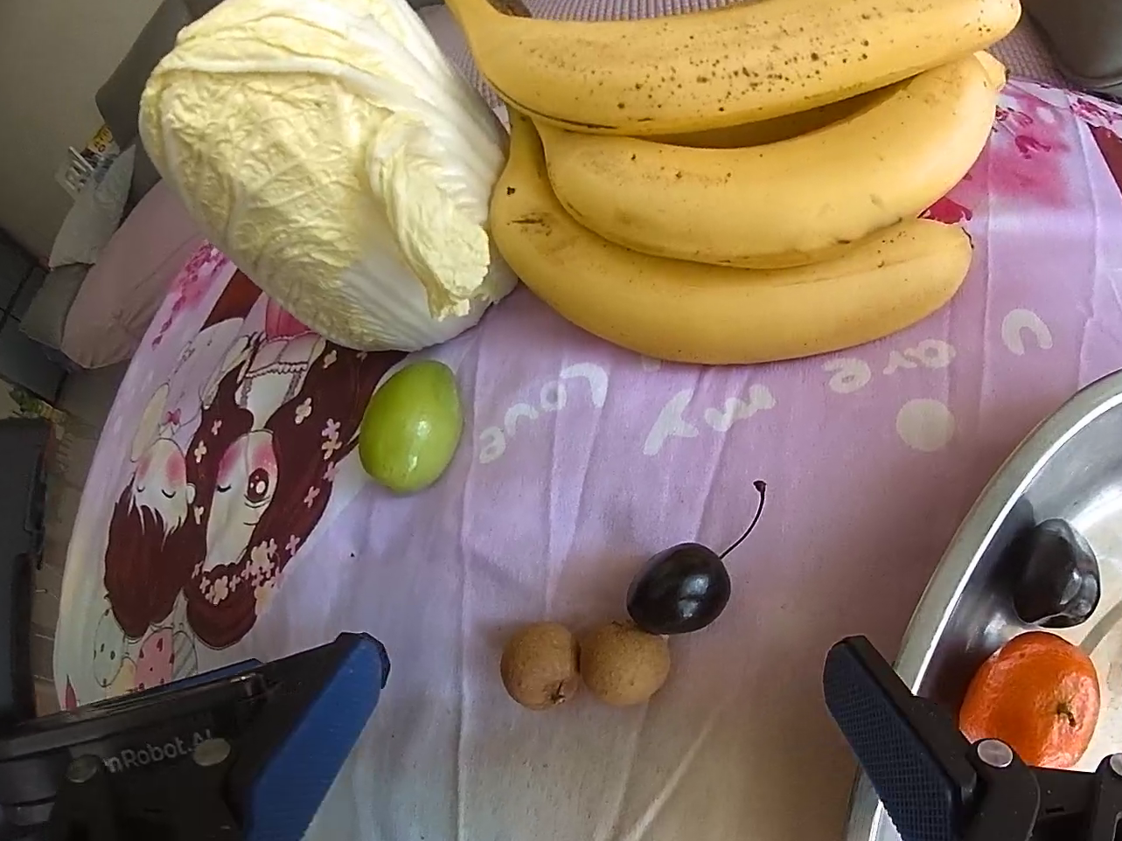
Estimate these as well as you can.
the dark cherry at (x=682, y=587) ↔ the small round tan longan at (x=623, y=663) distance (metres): 0.025
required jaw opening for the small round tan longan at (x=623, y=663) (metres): 0.025
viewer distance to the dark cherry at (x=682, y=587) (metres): 0.137
